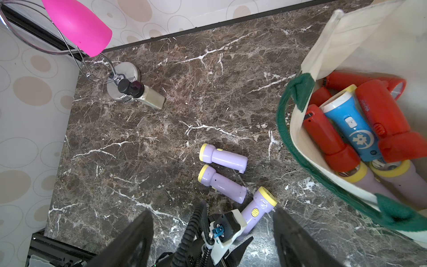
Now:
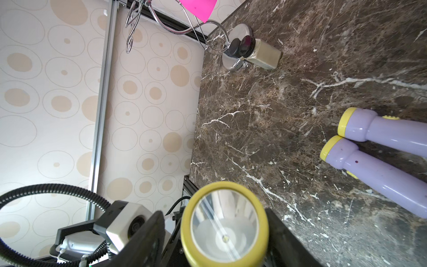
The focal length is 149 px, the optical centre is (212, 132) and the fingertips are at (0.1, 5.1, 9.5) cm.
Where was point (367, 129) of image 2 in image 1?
[211, 156]
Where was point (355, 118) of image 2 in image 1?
[206, 150]
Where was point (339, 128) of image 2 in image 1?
[200, 155]
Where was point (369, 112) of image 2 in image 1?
[211, 146]
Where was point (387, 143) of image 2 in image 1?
[219, 163]
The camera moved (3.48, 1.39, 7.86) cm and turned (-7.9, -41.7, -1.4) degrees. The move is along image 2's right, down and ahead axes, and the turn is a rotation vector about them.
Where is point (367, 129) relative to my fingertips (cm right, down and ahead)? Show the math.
Match in image 1: (211, 156)
Lens distortion: small, but non-square pixels can throw off triangulation
Depth: about 21.0 cm
Right of the camera = (x - centre x) * depth / focal length = (367 - 212) * 21.0 / 149 = 21.8 cm
Down from the camera = (y - centre y) * depth / focal length = (129 - 132) * 21.0 / 149 = -0.4 cm
Offset = (right, down, depth) - fingertips = (21.8, -0.4, 21.0) - (0.1, 5.1, 9.5) = (21.7, -5.5, 11.5) cm
Between the fingers? no
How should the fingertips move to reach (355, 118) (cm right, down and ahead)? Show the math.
Match in image 1: (206, 150)
Lens distortion: small
Corrected for the turn = (206, 150) rotated by (7.9, 41.7, 1.4) degrees = (334, 132)
Parallax in x = 334 - 355 = -21 px
Pixels from centre = 334 - 212 = 122 px
Depth = (focal length * move right - pixels from centre * move ahead) / parallax = (149 * 3.48 - 122 * 7.86) / (-21) = (518.52 - 958.92) / (-21) = -440.4 / (-21) = 21.0 cm
Right of the camera = (x - centre x) * depth / focal length = (355 - 212) * 21.0 / 149 = 20.2 cm
Down from the camera = (y - centre y) * depth / focal length = (118 - 132) * 21.0 / 149 = -2.0 cm
Offset = (right, down, depth) - fingertips = (20.2, -2.0, 21.0) - (0.1, 5.1, 9.5) = (20.1, -7.1, 11.5) cm
Between the fingers? no
